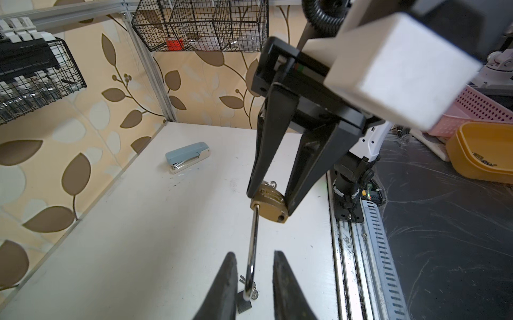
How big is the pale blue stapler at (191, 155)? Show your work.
Actual span ~ 14.2 cm
Endpoints: (169, 163), (209, 149)
Apparent span = sqrt((209 - 169)**2 + (163 - 149)**2) = 42 px
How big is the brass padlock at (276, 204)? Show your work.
Actual span ~ 2.8 cm
Endpoints: (256, 193), (287, 211)
Apparent span = sqrt((287 - 256)**2 + (211 - 193)**2) = 36 px
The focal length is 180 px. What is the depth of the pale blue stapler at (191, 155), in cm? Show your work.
Depth = focal length * actual span / apparent span = 180 * 14.2 / 42 = 60.9 cm
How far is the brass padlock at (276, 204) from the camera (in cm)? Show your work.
Depth = focal length * actual span / apparent span = 180 * 2.8 / 36 = 14.0 cm
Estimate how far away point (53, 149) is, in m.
0.47
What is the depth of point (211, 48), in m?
0.52
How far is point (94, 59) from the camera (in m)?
0.55
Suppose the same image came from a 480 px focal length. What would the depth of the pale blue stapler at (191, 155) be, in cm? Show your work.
Depth = focal length * actual span / apparent span = 480 * 14.2 / 42 = 162.3 cm
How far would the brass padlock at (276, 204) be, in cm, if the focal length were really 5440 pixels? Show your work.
Depth = focal length * actual span / apparent span = 5440 * 2.8 / 36 = 423.1 cm
